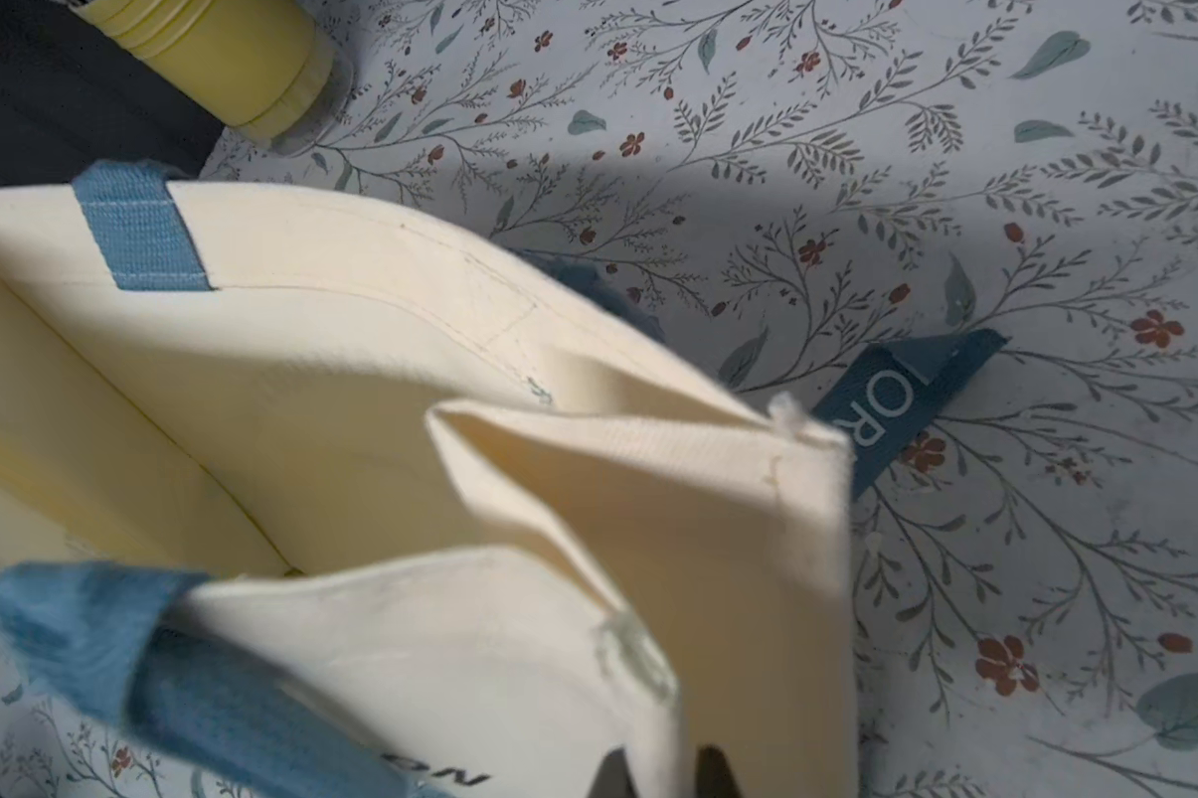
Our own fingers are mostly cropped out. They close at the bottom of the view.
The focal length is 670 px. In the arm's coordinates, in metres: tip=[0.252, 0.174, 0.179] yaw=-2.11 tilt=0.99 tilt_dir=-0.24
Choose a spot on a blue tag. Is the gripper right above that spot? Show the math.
Blue tag: at (907, 379)
Going straight down, the gripper lands at: (673, 785)
Error right in the image ≈ 0.032 m
Error up in the image ≈ 0.135 m
Image right, in the arm's axes = (cos(yaw), sin(yaw)) = (cos(-2.11), sin(-2.11)) = (-0.513, -0.858)
Image up, in the arm's axes = (-sin(yaw), cos(yaw)) = (0.858, -0.513)
Move = error right × image right + error up × image up = 0.032 × (-0.513, -0.858) + 0.135 × (0.858, -0.513) = (0.099, -0.097) m
Goal = tip + move = (0.252, 0.174) + (0.099, -0.097) = (0.351, 0.077) m
Length of the move = √(0.099² + (-0.097)²) = 0.139 m
Lined up (within 0.02 m)? 0.139 ≥ 0.02, so no
